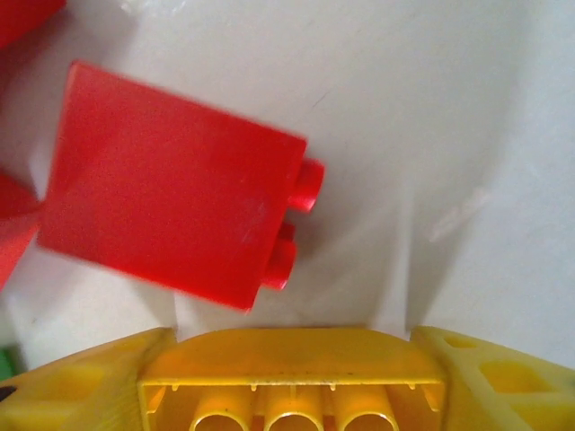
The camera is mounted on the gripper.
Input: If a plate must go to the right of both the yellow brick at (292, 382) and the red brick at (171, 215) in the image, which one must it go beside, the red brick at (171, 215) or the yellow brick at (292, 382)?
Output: the yellow brick
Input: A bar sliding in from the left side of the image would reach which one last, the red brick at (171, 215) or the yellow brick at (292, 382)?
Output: the yellow brick
